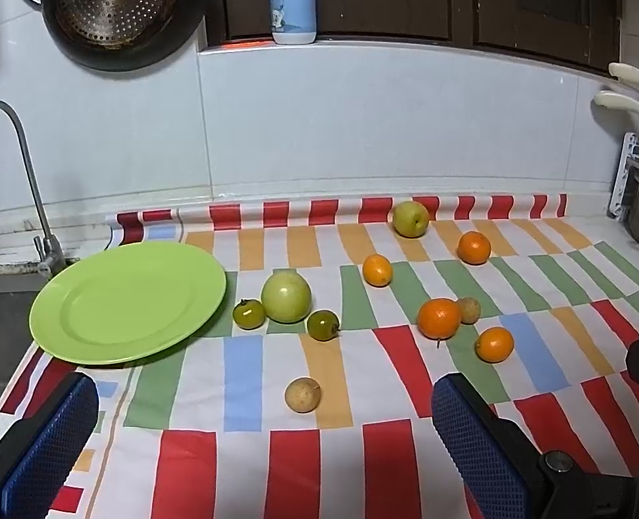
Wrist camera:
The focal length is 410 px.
Could you tell me how far apart pixel [474, 413] and pixel [156, 13] really are?
(A) 42.3 inches
(B) 92.6 inches
(C) 19.3 inches

(C) 19.3 inches

Could you tell me how far apart pixel [306, 181] and pixel [100, 169] really are?
(A) 16.7 inches
(B) 8.3 inches
(C) 11.8 inches
(D) 5.8 inches

(C) 11.8 inches

Could you tell me how far apart pixel [294, 410] and pixel [23, 416] really are?
(A) 2.6 inches
(B) 4.9 inches
(C) 9.2 inches

(C) 9.2 inches

